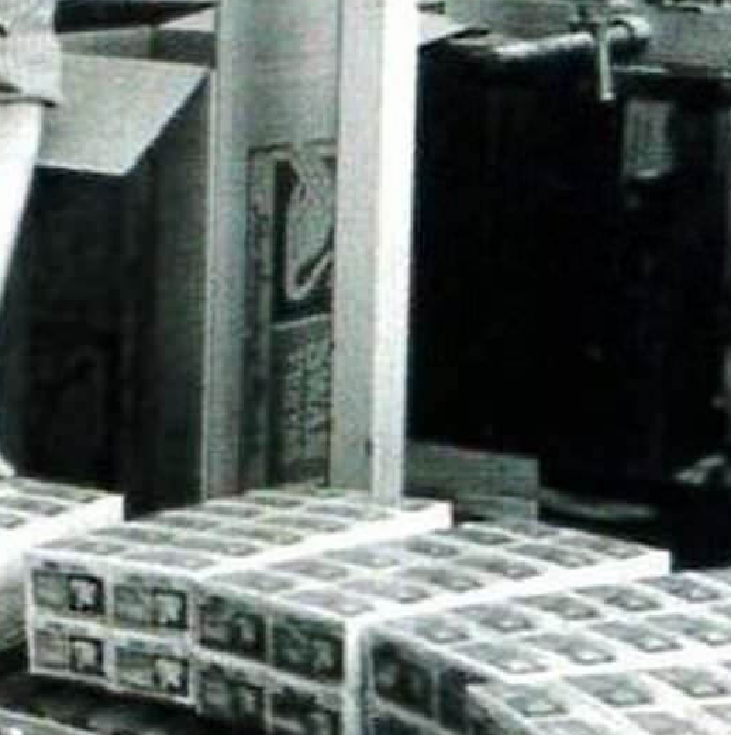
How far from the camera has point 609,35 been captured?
3.15 metres

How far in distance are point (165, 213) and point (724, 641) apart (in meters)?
1.50

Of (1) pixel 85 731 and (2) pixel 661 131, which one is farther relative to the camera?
(2) pixel 661 131

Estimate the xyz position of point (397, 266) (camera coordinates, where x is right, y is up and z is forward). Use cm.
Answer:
(3, 10, 264)

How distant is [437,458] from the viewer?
14.1 ft

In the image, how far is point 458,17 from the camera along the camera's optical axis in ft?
9.88

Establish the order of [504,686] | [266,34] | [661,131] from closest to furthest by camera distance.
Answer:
[504,686] < [266,34] < [661,131]

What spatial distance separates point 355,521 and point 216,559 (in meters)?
0.20

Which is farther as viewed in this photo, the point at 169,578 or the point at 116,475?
the point at 116,475

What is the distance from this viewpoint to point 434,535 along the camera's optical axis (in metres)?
2.32

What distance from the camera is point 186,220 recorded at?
10.9ft

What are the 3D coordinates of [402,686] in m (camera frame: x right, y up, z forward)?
(0.03, -0.24, 1.99)

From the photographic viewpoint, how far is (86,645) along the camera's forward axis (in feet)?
7.07

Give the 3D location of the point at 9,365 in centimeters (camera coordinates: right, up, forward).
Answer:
(-57, 0, 419)

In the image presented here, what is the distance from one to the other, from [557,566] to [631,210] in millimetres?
3211

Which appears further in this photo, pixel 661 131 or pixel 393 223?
pixel 661 131

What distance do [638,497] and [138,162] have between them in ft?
4.17

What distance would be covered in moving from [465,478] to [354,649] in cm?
223

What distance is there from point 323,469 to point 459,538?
1.27m

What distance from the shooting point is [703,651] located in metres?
1.99

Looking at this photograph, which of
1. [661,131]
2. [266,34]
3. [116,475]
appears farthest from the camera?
[661,131]

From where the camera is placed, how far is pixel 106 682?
2.15 m

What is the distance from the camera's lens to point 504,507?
4.07 metres
